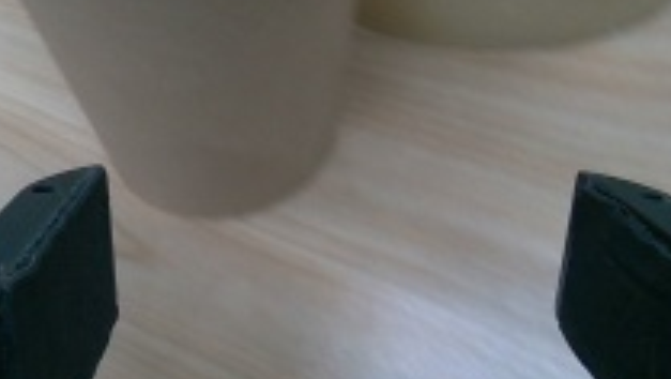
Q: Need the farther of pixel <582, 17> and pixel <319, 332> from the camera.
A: pixel <582, 17>
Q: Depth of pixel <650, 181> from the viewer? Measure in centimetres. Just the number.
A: 15.4
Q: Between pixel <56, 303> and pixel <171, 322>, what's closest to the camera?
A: pixel <56, 303>
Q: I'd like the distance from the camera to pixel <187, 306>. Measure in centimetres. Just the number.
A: 13.5
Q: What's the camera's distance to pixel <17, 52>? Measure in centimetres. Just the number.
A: 18.1
